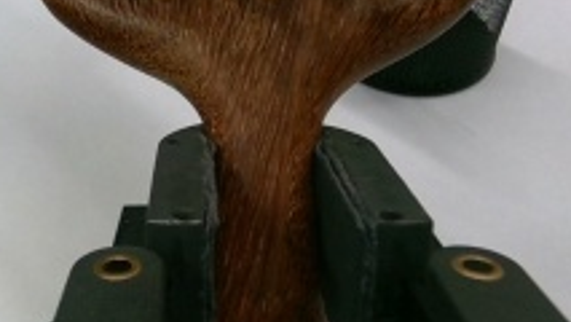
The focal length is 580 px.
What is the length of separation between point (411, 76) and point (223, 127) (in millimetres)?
214

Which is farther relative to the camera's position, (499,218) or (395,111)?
(395,111)

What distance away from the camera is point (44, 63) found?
0.989 feet

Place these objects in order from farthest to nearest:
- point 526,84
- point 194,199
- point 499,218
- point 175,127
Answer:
point 526,84 → point 175,127 → point 499,218 → point 194,199

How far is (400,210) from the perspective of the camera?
73 mm

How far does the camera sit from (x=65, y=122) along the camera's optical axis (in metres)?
0.27

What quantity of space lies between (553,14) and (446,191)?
0.492 feet

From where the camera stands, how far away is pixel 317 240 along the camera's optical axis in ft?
0.28

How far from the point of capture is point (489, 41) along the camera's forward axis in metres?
0.28

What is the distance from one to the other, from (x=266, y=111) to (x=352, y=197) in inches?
0.66

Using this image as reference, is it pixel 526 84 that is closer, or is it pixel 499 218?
pixel 499 218

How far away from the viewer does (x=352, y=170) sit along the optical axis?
8.1 cm

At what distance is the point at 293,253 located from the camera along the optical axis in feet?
0.27

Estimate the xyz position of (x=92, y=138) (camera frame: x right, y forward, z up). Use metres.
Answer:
(-0.091, 0.265, 0.011)

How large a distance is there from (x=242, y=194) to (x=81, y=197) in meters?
0.18

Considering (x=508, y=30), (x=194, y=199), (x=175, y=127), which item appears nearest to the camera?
(x=194, y=199)

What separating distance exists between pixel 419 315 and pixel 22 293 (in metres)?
0.18

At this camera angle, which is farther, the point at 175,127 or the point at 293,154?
the point at 175,127

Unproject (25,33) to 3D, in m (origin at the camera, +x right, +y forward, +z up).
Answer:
(-0.151, 0.320, 0.074)

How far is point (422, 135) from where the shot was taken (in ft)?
0.89

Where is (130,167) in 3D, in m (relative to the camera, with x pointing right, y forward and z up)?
(-0.069, 0.253, -0.003)

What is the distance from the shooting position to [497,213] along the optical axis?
0.24 meters

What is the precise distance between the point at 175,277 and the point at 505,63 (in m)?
0.27
